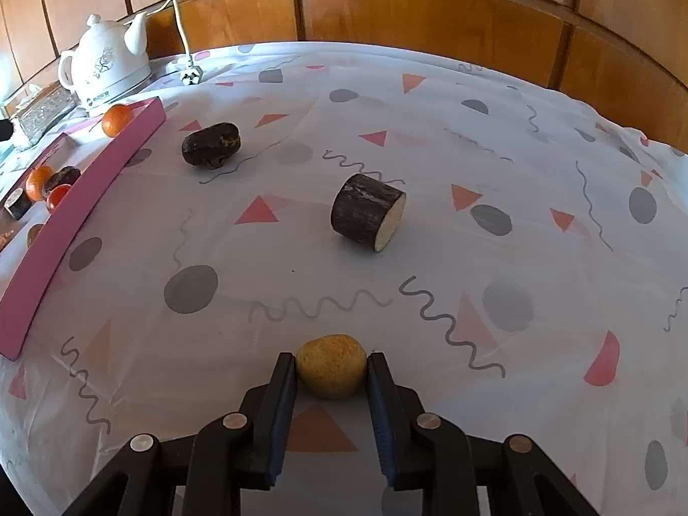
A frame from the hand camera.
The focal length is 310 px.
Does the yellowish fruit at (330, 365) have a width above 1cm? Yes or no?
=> Yes.
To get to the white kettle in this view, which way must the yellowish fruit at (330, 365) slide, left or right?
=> left
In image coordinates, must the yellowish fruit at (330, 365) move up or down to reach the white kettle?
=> up
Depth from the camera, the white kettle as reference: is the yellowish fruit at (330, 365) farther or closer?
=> closer
